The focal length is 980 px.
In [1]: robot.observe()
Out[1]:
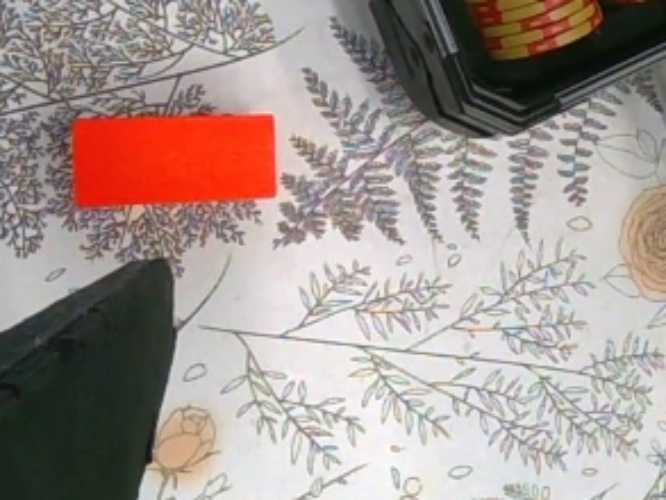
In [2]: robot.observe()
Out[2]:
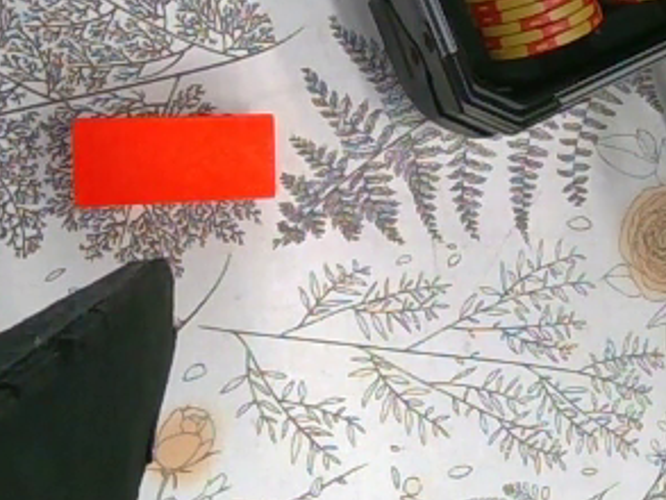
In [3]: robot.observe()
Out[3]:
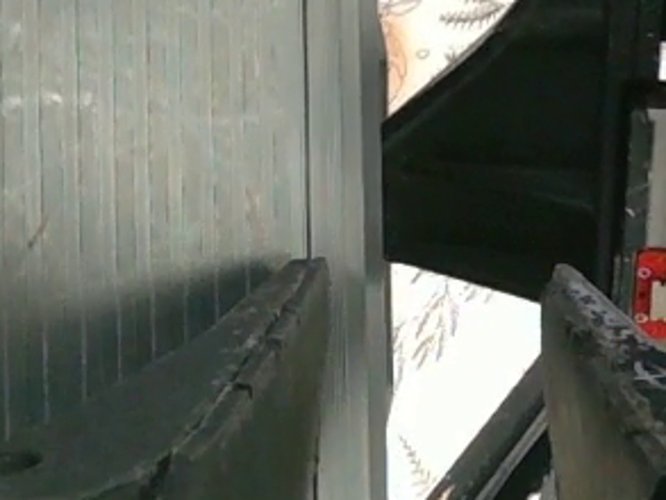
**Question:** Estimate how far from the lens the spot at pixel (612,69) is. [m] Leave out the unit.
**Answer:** 0.183

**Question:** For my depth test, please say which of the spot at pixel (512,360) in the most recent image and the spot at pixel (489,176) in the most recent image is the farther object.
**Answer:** spot at pixel (512,360) in the most recent image

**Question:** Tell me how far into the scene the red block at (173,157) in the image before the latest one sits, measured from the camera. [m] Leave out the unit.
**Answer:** 0.272

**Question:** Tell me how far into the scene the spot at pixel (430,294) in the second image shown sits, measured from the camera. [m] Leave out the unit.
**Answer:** 0.311

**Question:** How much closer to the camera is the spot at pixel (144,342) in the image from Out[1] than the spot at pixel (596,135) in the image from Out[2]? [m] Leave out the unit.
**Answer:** 0.181

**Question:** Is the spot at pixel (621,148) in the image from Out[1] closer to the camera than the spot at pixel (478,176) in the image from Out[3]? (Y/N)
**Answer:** N.

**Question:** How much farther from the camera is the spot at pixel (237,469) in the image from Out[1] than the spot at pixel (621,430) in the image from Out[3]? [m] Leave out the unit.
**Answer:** 0.218

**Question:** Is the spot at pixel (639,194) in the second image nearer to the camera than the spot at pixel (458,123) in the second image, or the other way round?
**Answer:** spot at pixel (458,123) in the second image

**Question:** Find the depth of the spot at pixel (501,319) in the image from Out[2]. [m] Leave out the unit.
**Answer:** 0.318

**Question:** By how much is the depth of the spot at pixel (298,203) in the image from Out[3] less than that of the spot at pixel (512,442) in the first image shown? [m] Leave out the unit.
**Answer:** 0.166

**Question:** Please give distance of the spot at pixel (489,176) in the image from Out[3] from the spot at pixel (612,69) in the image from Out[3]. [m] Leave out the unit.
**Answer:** 0.041

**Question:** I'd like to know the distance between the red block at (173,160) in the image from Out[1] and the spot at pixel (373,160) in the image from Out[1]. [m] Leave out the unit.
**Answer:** 0.064

